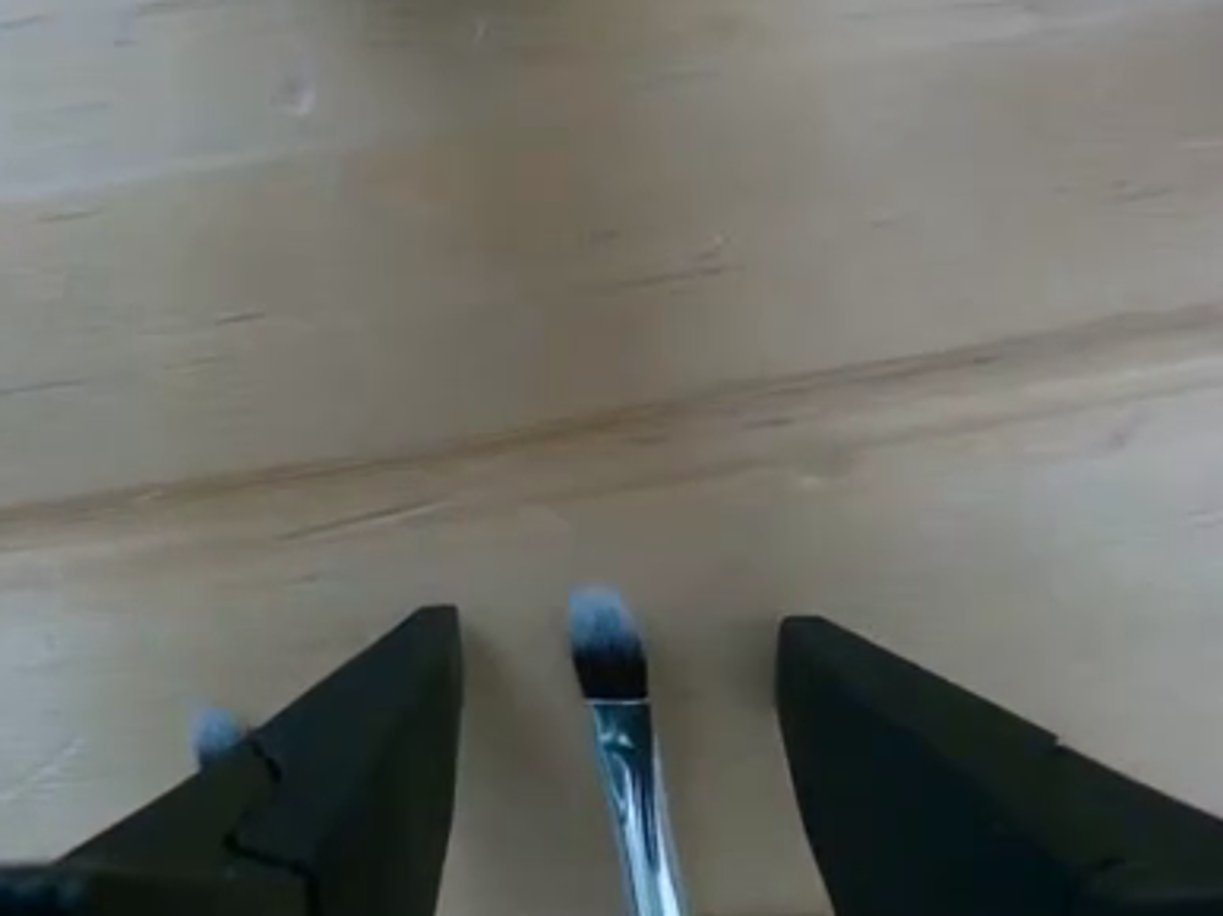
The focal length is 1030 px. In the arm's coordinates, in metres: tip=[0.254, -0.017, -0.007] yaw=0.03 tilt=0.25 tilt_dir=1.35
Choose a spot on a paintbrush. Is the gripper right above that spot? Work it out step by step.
Paintbrush: at (620, 784)
Where the gripper would land: (622, 655)
Gap right in the image ≈ -0.001 m
Gap up in the image ≈ -0.012 m
Image right, in the arm's axes = (cos(yaw), sin(yaw)) = (cos(0.03), sin(0.03)) = (1.000, 0.030)
Image up, in the arm's axes = (-sin(yaw), cos(yaw)) = (-0.030, 1.000)
Move = gap right × image right + gap up × image up = -0.001 × (1.000, 0.030) + (-0.012) × (-0.030, 1.000) = (-0.001, -0.012) m
Target = tip + move = (0.254, -0.017) + (-0.001, -0.012) = (0.253, -0.029) m
Distance to move = √((-0.001)² + (-0.012)²) = 0.012 m
Lined up (within 0.02 m)? 0.012 < 0.02, so yes
